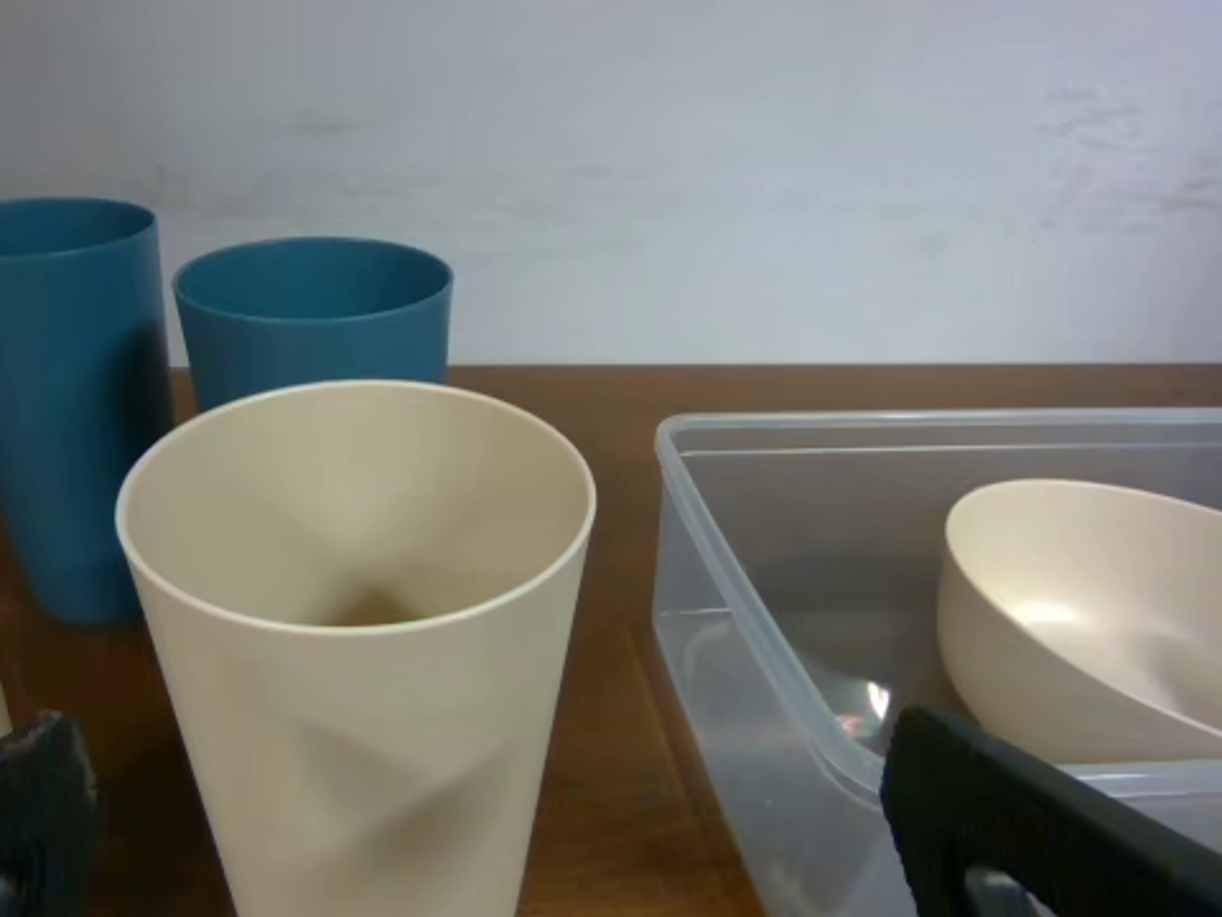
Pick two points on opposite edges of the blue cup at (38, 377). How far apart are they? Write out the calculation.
Physical size ≈ 18.0 cm
Edges: (22, 202), (60, 618)
Size in pixels = √((60 − 22)² + (618 − 202)²) = 418 px
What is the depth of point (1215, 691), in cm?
33.7
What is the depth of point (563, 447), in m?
0.176
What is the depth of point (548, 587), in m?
0.146
